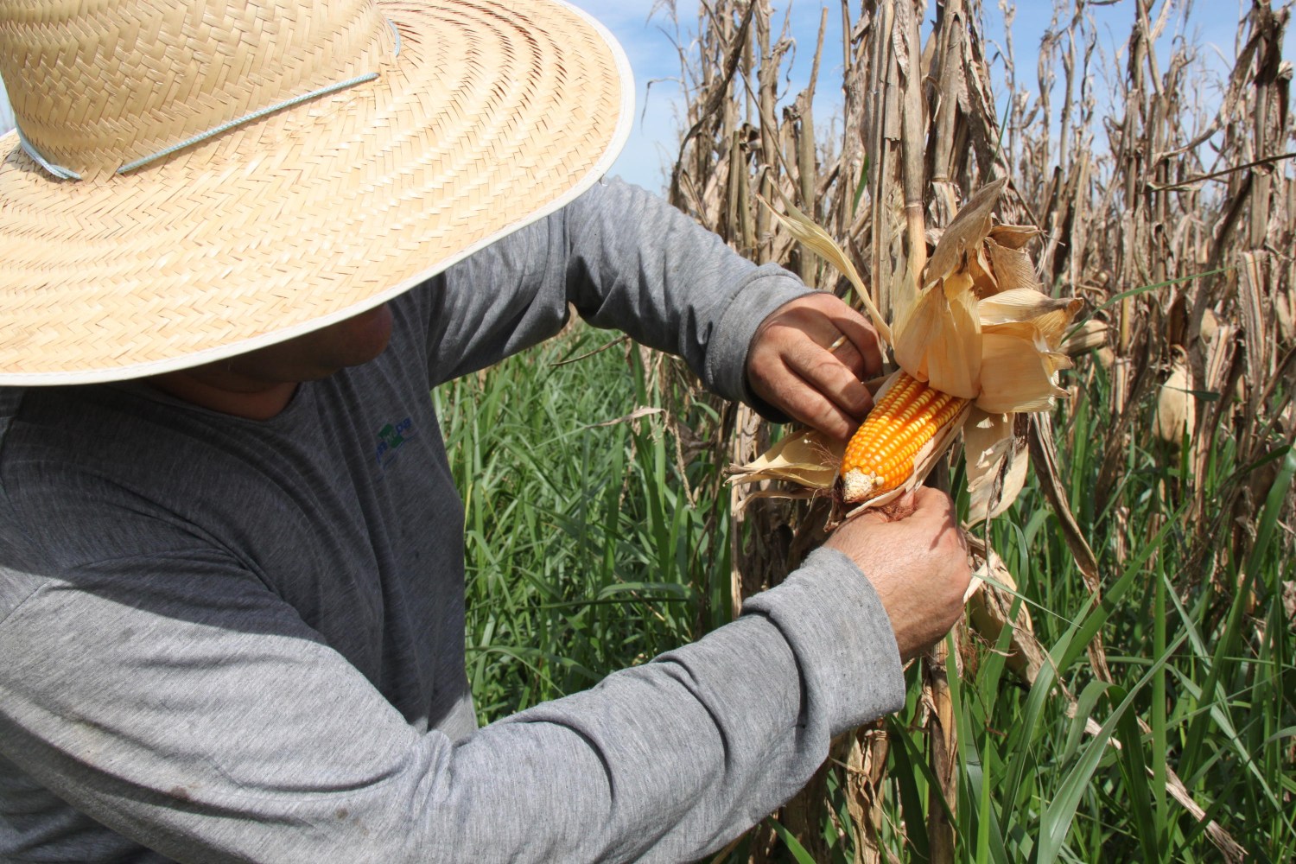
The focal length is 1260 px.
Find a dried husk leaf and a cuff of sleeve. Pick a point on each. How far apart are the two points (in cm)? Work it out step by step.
Dried husk leaf: at (829, 254), depth ≈ 92.7 cm
Cuff of sleeve: at (837, 640), depth ≈ 74.0 cm
Gap in the image plane ≈ 25.4 cm
Depth gap = 92.7 - 74.0 = 18.7 cm
Total distance = √(gap in the image plane² + depth gap²) = √(25.4² + 18.7²) = 31.5 cm
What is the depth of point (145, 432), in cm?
74.0
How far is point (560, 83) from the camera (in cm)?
82.6
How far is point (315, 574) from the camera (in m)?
0.81
